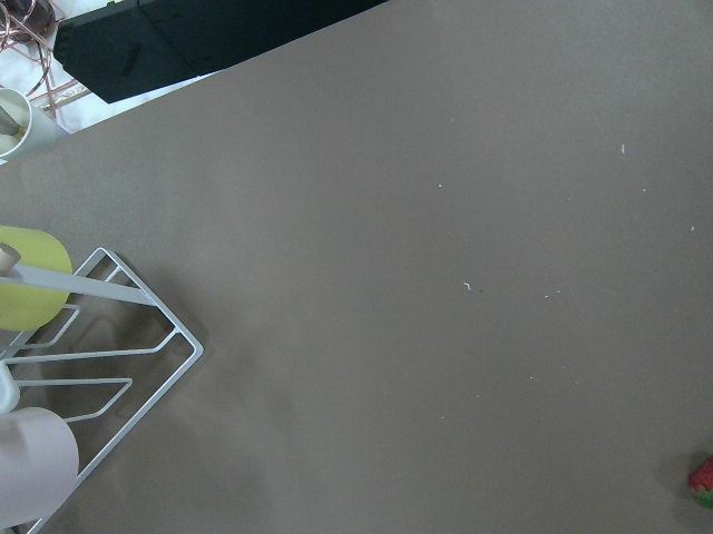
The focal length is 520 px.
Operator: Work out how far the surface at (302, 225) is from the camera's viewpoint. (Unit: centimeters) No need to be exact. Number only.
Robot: 45
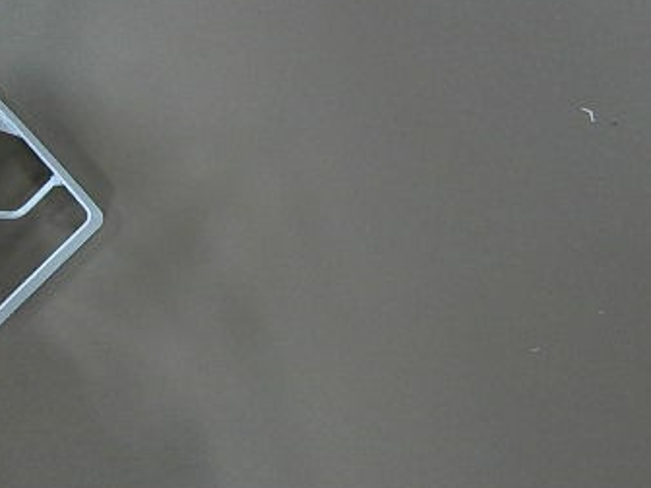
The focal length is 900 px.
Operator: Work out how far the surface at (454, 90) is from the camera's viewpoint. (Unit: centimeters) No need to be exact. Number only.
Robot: 40
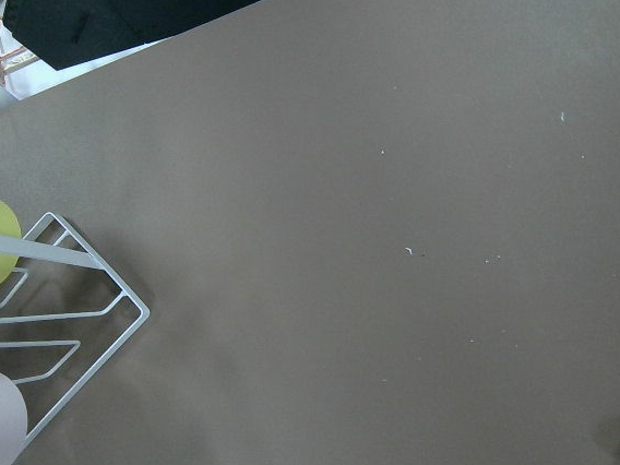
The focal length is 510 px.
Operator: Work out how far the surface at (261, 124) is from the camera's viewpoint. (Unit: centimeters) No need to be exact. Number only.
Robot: 45
